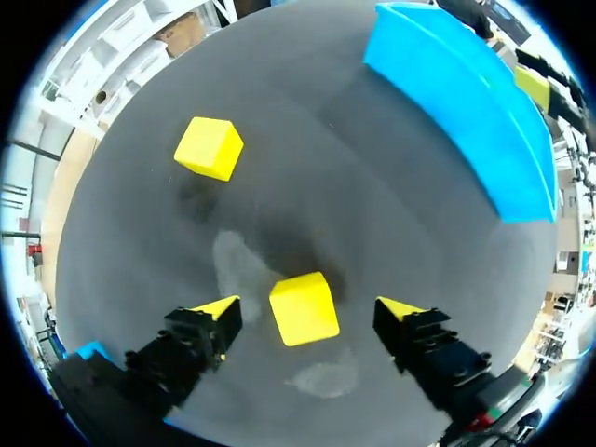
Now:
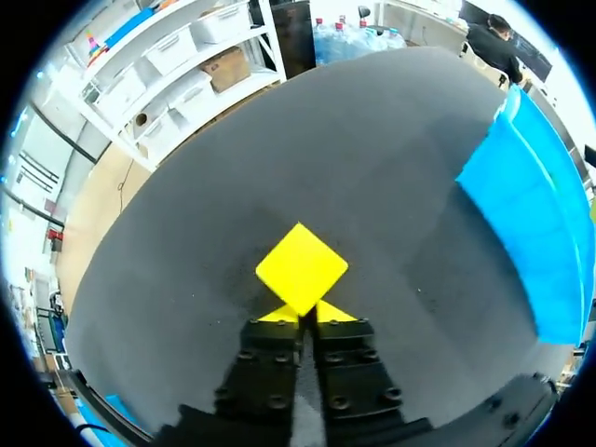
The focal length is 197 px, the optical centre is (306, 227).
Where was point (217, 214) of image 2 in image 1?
[173, 110]
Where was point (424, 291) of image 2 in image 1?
[335, 129]
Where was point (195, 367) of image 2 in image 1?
[149, 239]
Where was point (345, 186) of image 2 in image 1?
[266, 72]
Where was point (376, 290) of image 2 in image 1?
[290, 128]
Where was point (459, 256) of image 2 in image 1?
[370, 109]
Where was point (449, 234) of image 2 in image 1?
[357, 94]
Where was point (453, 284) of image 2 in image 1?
[367, 127]
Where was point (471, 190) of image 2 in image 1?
[377, 66]
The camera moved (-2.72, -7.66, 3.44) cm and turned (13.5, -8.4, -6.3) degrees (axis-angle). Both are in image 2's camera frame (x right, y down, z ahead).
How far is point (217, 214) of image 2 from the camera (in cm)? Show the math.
Same point in image 1: (173, 110)
Lens distortion: too large to triangulate
Depth ≈ 13.0 cm
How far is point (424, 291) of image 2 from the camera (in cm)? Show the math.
Same point in image 1: (335, 129)
Lens distortion: too large to triangulate
Depth ≈ 10.4 cm
